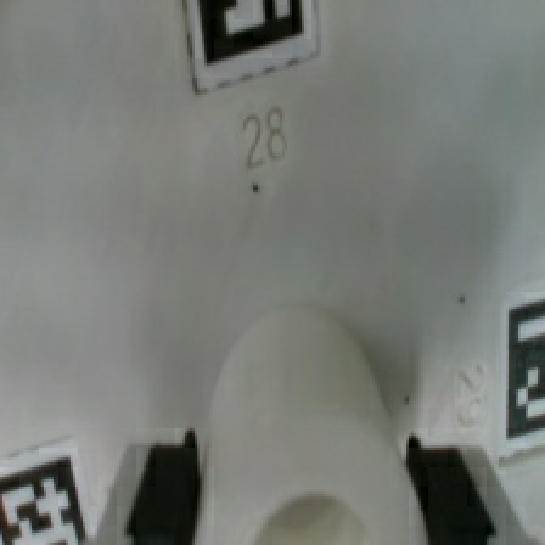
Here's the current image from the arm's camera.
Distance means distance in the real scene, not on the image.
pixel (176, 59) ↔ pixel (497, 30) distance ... 90 millimetres
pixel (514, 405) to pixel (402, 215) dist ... 57 millimetres
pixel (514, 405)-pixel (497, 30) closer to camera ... pixel (497, 30)
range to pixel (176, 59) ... 105 millimetres
